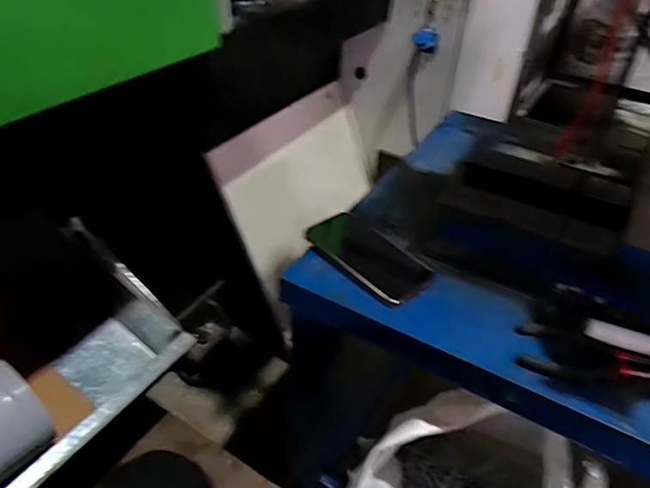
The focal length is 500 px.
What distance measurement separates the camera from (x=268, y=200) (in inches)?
47.02

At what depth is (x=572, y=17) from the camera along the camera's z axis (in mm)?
2185

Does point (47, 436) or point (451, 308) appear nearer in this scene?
point (451, 308)

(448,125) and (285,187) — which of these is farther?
(285,187)

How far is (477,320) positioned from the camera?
21.50 inches

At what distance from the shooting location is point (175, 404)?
1.182m

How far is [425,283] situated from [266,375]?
785 millimetres

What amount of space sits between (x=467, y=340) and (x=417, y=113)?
0.910 metres

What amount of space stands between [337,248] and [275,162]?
0.579 metres

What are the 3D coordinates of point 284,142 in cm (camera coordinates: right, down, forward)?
(-10.4, -25.9, 127.1)

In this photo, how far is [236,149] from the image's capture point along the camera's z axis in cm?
110.5

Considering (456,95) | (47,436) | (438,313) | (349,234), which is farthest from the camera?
(456,95)

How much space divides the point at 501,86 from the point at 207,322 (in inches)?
50.05

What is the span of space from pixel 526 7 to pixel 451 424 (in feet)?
4.885

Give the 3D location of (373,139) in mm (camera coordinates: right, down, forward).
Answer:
(140, -302, 1447)

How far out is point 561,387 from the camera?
48.7 centimetres

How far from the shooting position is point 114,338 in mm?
969

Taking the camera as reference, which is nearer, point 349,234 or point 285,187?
point 349,234

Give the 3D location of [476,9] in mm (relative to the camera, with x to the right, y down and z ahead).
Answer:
(359, -554, 1184)

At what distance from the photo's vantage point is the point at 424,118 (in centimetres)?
131.2

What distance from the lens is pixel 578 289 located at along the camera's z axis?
569 mm

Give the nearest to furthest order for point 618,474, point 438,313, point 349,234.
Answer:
1. point 438,313
2. point 349,234
3. point 618,474

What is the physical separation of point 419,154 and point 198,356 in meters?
0.732
